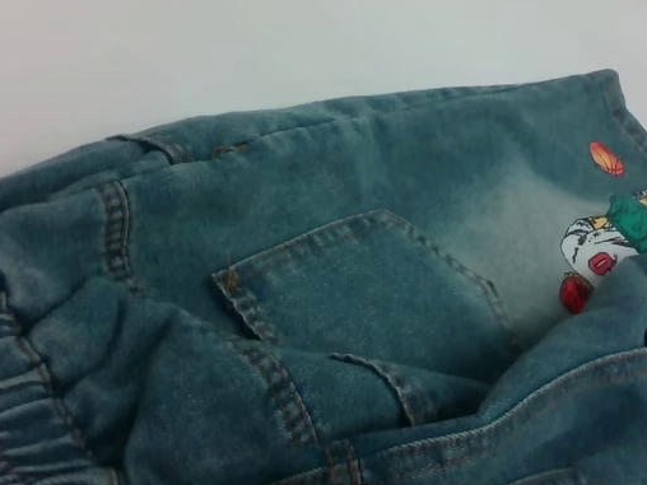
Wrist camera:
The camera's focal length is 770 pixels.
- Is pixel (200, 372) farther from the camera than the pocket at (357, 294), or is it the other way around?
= pocket at (357, 294)
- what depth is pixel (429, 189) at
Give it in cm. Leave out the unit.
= 39.8
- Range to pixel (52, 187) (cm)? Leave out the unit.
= 25.3
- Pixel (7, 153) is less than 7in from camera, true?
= nope
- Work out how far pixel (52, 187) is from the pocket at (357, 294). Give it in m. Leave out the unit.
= 0.133
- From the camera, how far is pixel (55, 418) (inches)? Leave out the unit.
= 8.3
